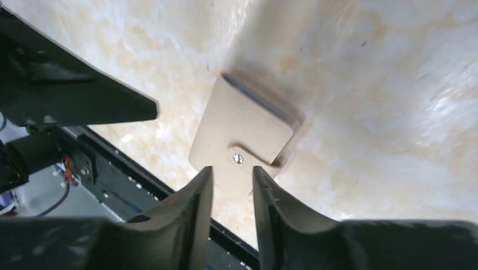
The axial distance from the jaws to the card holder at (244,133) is 0.051 m.
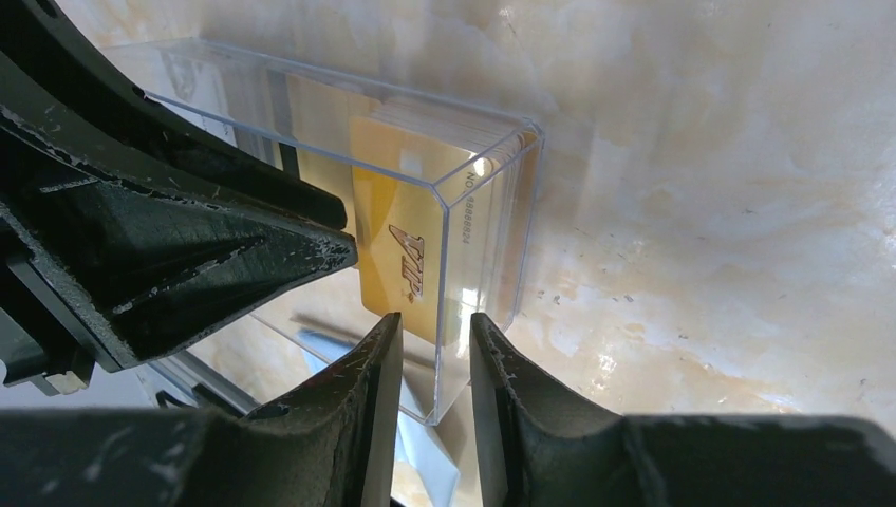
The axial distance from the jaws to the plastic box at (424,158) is 0.033 m.
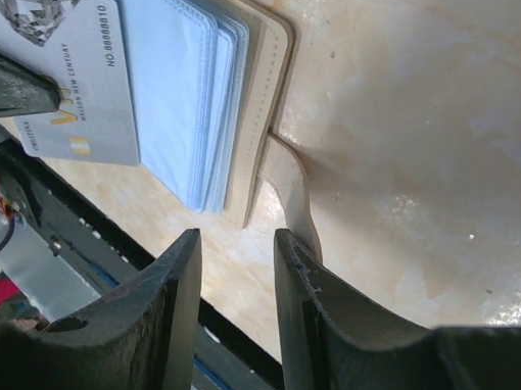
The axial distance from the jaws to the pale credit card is 0.062 m.
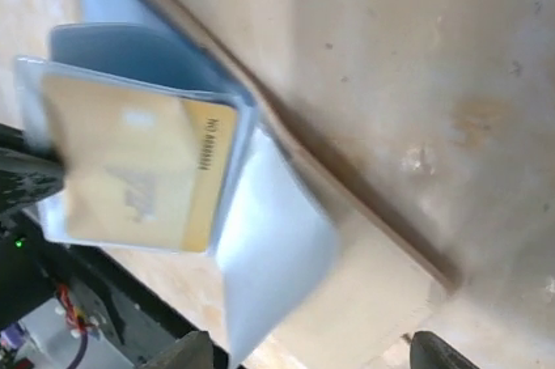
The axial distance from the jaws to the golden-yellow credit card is 0.060 m.
